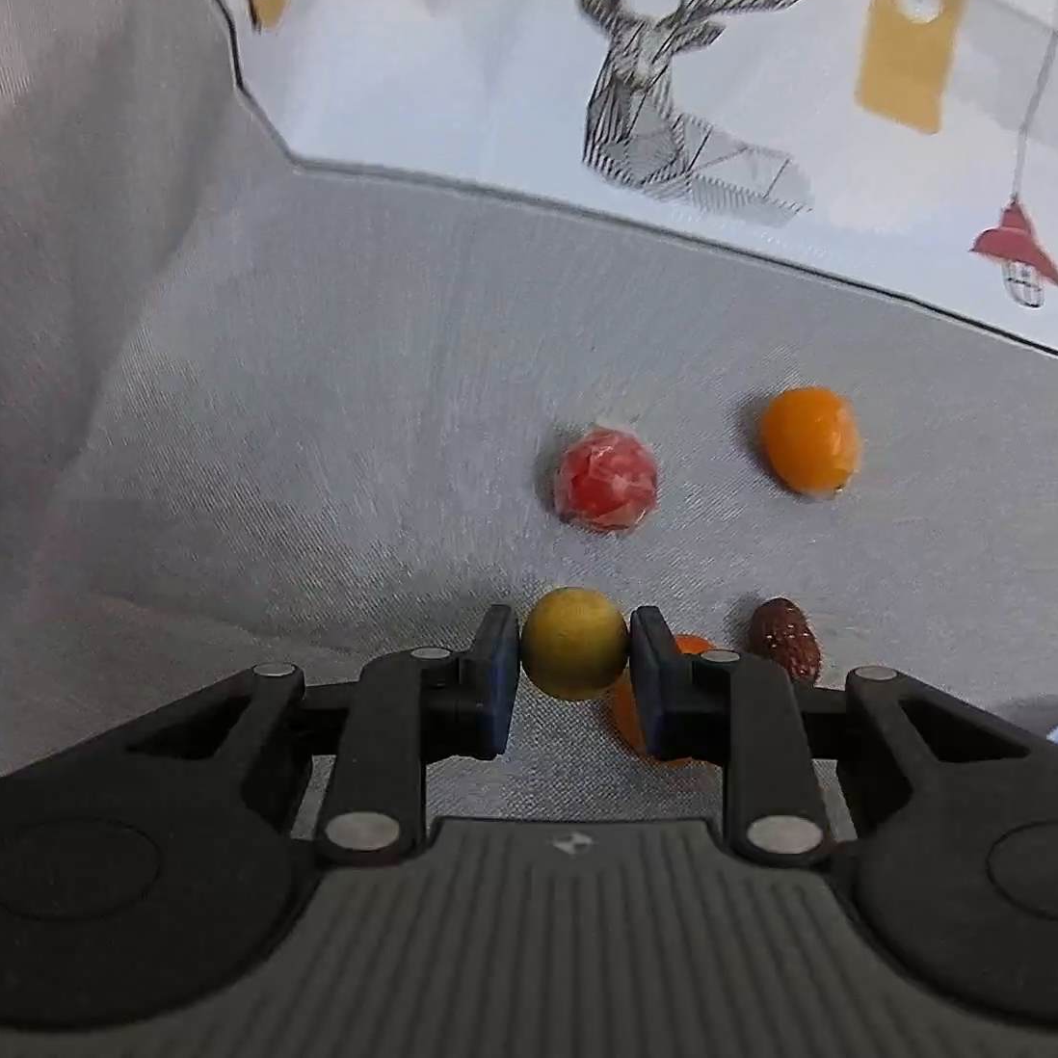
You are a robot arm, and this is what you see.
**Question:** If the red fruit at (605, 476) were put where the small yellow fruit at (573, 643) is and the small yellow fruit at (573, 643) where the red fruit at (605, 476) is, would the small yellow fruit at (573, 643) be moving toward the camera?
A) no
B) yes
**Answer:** A)

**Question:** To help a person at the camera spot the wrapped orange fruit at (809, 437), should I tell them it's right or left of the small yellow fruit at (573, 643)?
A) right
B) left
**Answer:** A)

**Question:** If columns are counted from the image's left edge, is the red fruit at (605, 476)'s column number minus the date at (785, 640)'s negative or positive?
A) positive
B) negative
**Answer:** B)

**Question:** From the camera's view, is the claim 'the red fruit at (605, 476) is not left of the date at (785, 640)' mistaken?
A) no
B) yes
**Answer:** B)

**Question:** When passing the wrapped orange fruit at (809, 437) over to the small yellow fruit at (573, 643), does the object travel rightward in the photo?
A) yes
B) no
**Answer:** B)

